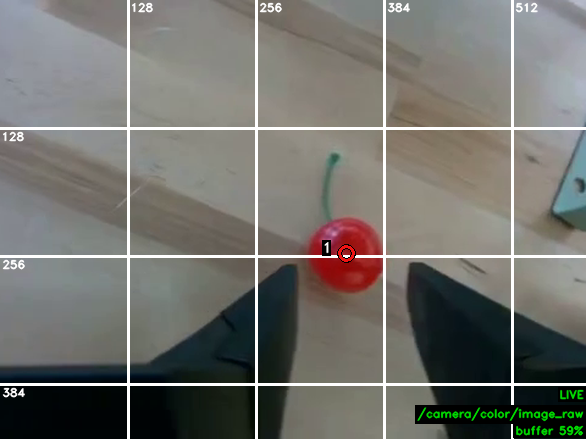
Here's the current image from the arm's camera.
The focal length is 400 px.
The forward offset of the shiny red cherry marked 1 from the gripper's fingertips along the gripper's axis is 0.9 inches.
